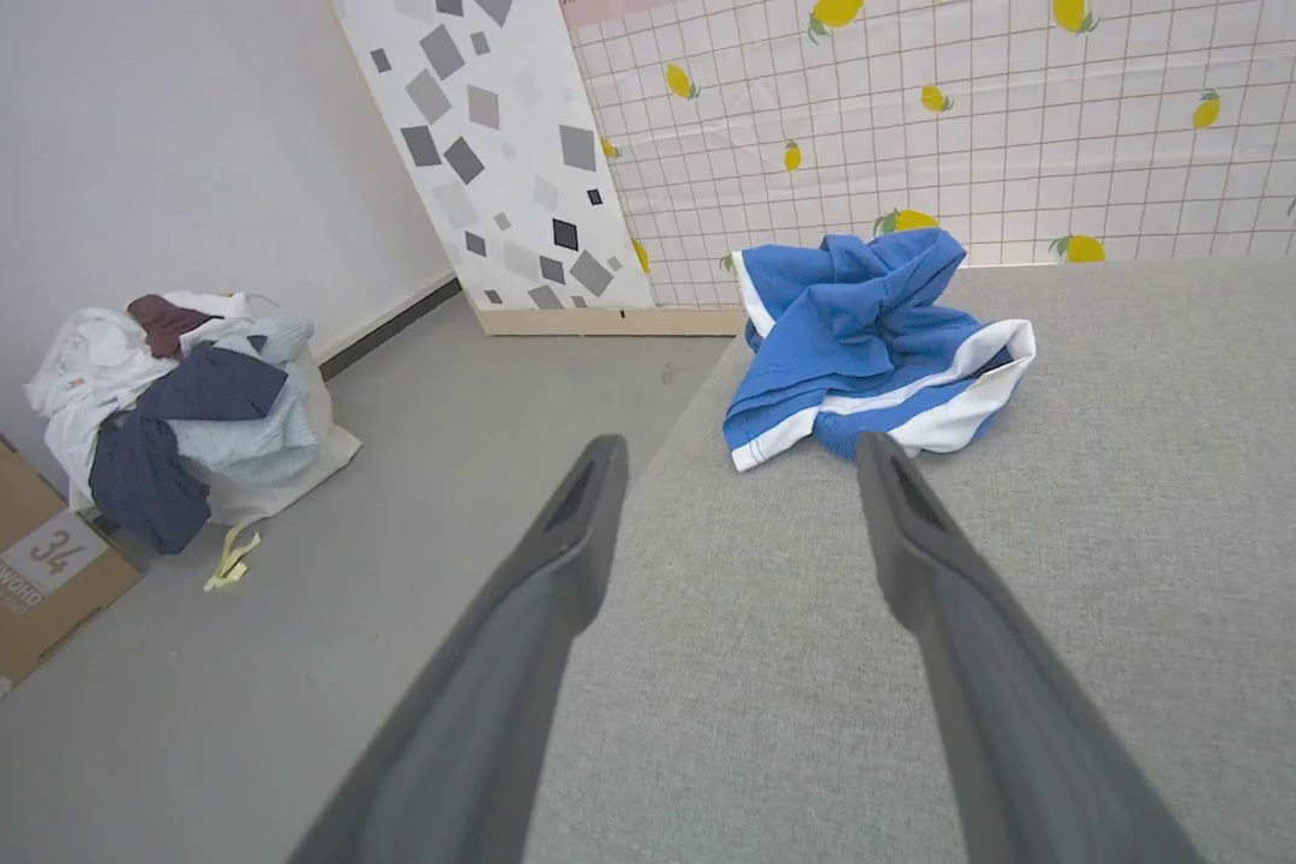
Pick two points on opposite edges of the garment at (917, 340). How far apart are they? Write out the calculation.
True span ~ 16.3 cm
Opposite edges: (756, 355), (1031, 331)
Apparent span = sqrt((1031 - 756)**2 + (355 - 331)**2) = 276 px
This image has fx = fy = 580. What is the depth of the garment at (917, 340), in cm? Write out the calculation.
Distance = focal length * true span / apparent span = 580 * 16.3 / 276 = 34.3 cm
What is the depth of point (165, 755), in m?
0.762
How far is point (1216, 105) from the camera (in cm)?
75.0
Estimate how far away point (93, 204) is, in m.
1.147
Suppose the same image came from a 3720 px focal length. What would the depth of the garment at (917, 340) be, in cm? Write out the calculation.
Distance = focal length * true span / apparent span = 3720 * 16.3 / 276 = 219.7 cm
